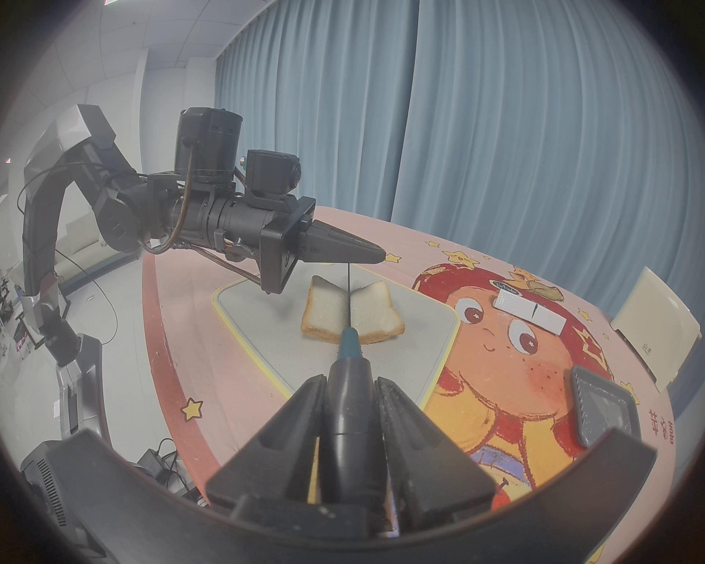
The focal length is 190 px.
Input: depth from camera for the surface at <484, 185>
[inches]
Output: About 27.8 inches.
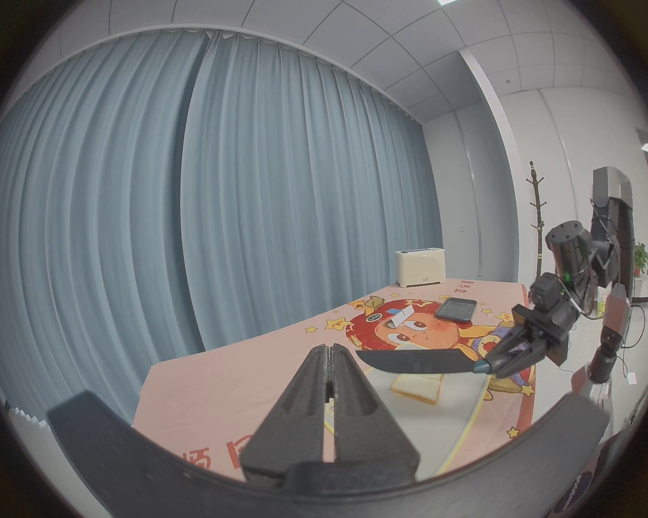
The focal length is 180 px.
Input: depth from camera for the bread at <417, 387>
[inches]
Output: About 8.6 inches.
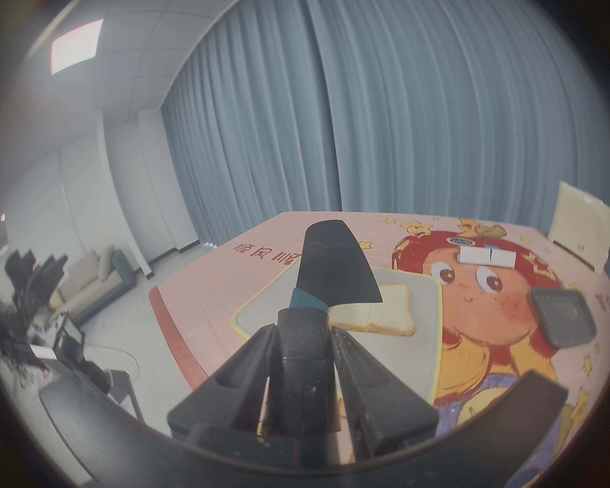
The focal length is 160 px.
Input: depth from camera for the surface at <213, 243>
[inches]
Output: About 101.3 inches.
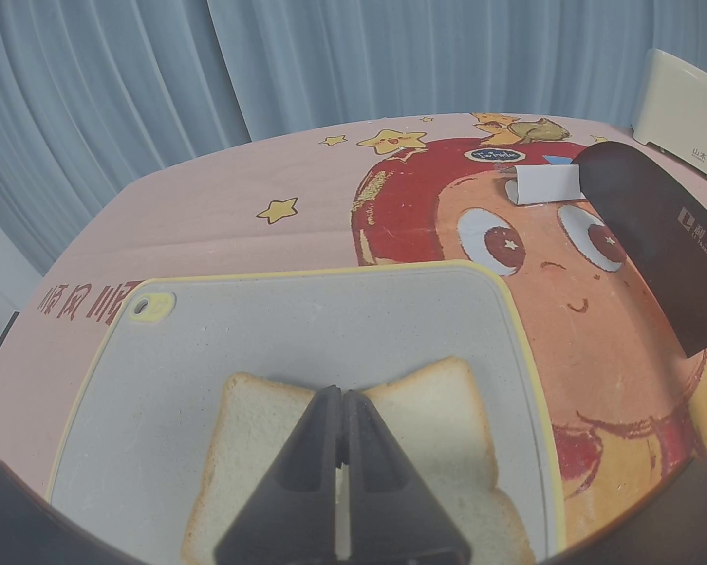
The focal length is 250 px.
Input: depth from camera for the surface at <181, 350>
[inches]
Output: About 4.8 inches.
